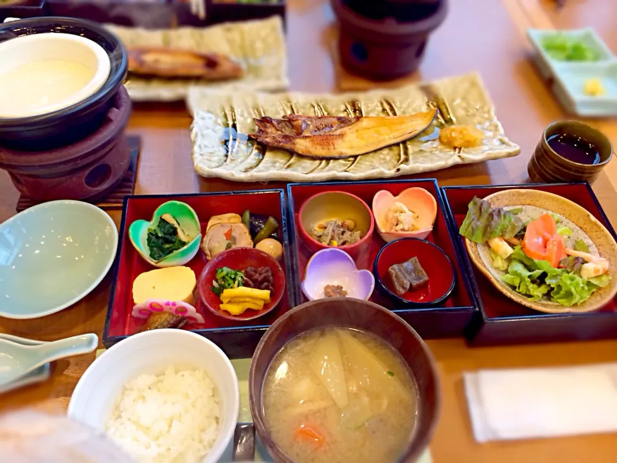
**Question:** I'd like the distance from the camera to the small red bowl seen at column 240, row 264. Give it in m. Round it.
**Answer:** Depth: 0.45 metres.

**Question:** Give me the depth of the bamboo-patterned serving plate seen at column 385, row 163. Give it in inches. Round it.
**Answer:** 21 inches, roughly.

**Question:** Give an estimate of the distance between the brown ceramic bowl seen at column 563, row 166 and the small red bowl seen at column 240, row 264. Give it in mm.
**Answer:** Just about 278 millimetres.

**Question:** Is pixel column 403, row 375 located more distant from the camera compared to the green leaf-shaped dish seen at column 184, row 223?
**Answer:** Nope.

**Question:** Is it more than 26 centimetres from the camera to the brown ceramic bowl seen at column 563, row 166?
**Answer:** Yep.

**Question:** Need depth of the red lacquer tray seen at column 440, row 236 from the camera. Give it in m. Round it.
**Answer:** Depth: 0.48 metres.

